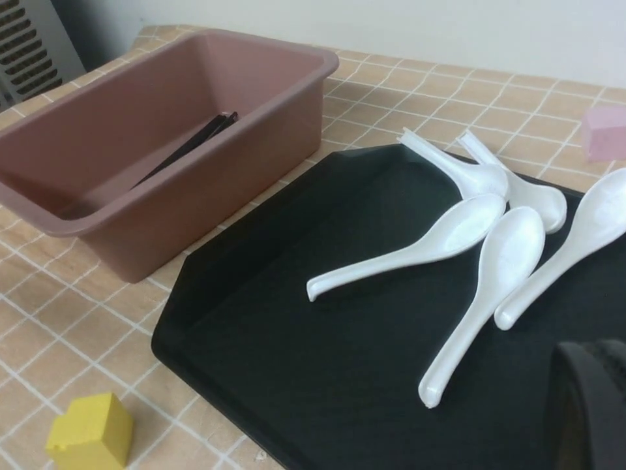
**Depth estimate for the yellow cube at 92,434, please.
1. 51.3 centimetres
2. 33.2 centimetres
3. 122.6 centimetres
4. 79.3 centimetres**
2

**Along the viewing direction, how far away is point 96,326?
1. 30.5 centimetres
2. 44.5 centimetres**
2

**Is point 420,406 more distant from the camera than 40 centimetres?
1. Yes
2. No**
2

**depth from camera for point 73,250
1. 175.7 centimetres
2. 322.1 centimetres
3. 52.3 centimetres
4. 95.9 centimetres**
3

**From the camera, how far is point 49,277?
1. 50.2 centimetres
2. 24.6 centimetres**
1

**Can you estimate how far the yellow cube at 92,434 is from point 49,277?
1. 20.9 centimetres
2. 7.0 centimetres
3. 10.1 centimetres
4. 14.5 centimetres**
1

